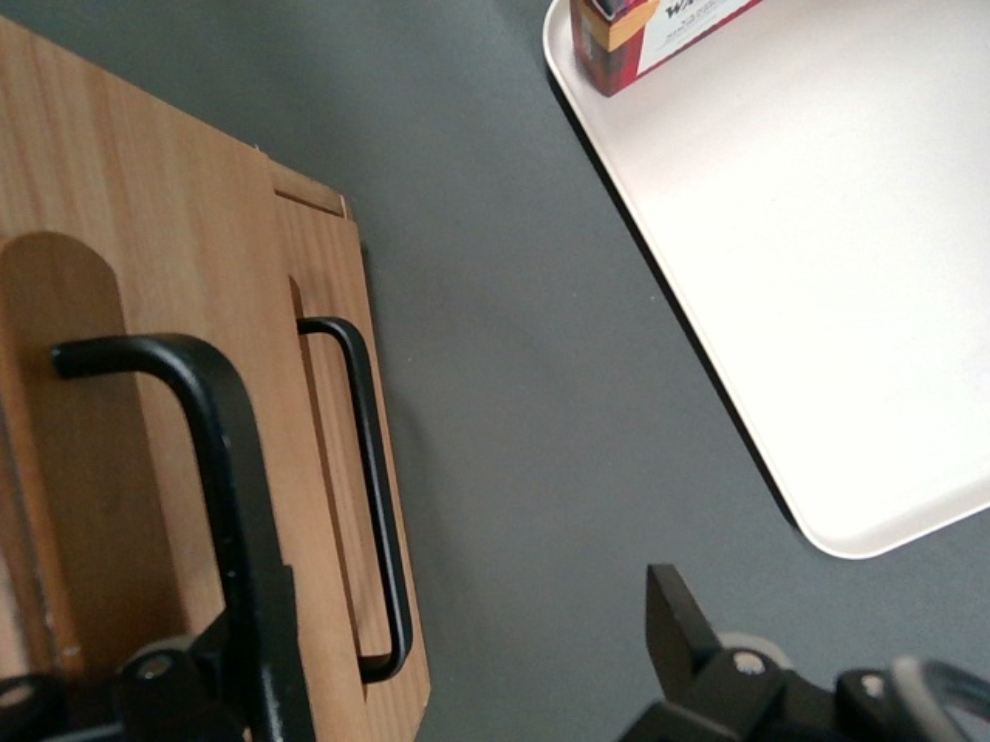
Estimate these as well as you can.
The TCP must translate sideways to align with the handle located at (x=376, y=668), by 48 millimeters left.
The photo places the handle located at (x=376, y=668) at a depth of 270 millimeters.
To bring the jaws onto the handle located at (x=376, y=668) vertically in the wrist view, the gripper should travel 96 millimeters down.
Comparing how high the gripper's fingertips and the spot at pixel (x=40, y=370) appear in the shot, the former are lower.
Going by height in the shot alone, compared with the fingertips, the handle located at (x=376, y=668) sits lower.
